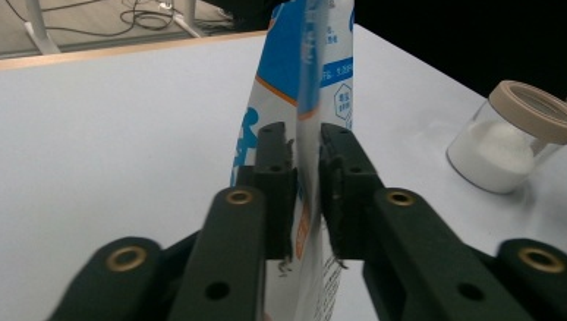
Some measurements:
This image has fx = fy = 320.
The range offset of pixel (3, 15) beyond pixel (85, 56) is 1.170 m.
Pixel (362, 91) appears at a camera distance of 0.431 m.
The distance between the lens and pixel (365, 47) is 0.560 m.
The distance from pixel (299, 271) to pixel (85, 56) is 0.347 m.
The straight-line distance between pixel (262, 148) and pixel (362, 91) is 0.367 m.
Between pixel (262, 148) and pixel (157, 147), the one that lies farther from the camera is pixel (157, 147).
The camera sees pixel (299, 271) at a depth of 0.098 m.
